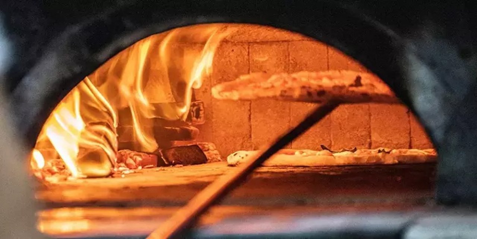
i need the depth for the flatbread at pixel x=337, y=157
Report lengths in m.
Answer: ~1.32 meters
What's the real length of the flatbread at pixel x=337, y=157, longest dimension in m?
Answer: ~0.31 meters
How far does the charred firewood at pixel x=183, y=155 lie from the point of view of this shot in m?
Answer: ~1.39 meters
